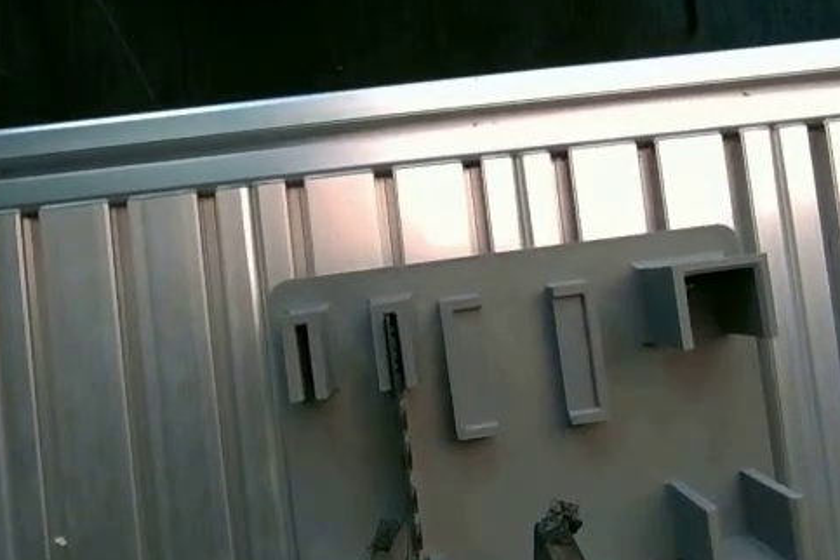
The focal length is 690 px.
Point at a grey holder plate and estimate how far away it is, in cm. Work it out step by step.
Pixel: (543, 395)
Edge pixels: (293, 486), (766, 424)
Size in the image = sqrt((766 - 293)^2 + (486 - 424)^2) = 477 px
Real size: about 20.7 cm
Depth = focal length * real size / size in the image = 690 * 20.7 / 477 = 29.9 cm
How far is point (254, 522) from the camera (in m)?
0.298
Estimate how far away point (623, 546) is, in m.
0.295
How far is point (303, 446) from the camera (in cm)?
29.5
